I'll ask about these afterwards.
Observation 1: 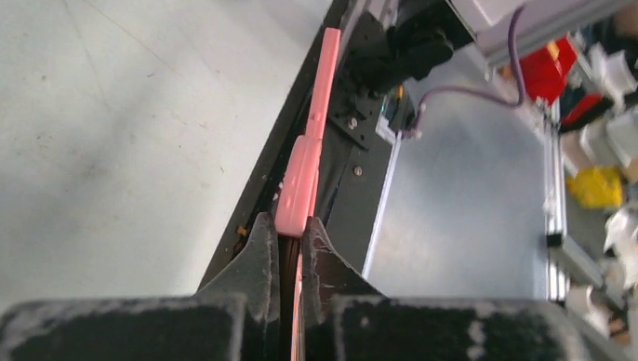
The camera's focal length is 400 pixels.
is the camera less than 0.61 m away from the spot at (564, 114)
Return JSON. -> {"answer": false}
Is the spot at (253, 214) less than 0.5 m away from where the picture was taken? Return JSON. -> {"answer": true}
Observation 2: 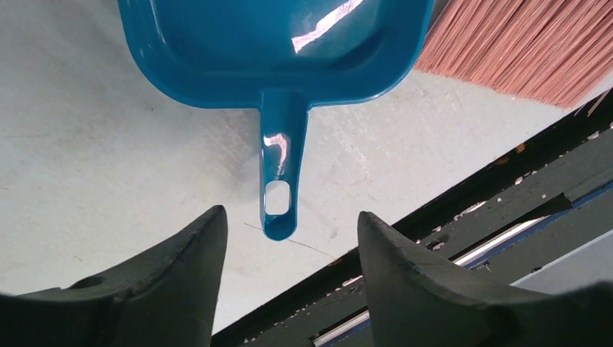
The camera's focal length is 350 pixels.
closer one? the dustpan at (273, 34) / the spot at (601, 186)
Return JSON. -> {"answer": "dustpan at (273, 34)"}
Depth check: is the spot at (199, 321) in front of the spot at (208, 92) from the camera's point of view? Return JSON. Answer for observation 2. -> {"answer": true}
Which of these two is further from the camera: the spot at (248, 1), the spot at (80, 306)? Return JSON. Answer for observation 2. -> {"answer": "spot at (248, 1)"}
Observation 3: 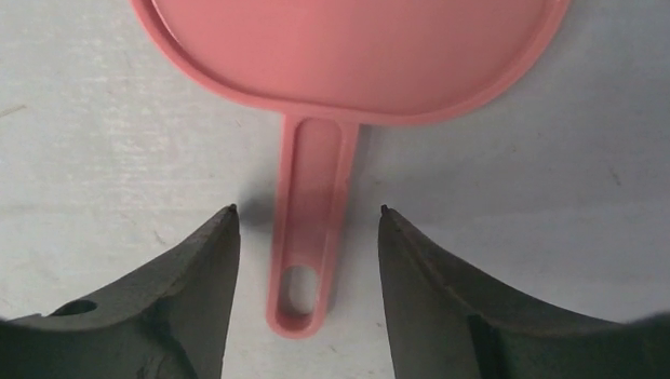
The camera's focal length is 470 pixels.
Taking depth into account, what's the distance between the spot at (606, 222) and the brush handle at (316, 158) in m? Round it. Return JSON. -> {"answer_m": 0.10}
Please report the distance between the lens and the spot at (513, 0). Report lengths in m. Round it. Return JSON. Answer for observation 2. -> {"answer_m": 0.16}
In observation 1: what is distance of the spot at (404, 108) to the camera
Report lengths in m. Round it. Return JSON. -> {"answer_m": 0.53}
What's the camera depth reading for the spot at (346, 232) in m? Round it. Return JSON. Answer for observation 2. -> {"answer_m": 0.24}
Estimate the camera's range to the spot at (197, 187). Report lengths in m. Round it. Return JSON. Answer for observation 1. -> {"answer_m": 0.32}
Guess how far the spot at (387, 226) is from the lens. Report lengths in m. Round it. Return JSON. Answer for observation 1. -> {"answer_m": 0.45}
